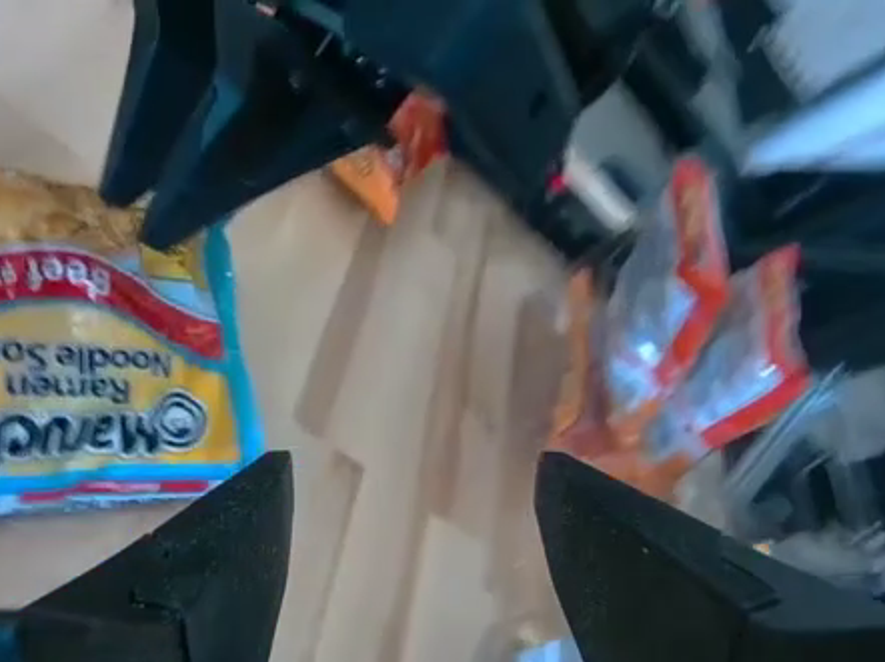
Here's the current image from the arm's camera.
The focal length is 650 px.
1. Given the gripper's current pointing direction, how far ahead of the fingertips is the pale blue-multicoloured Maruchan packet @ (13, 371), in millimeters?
75 mm
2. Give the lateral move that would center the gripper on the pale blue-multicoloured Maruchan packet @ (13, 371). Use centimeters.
left by 11 cm
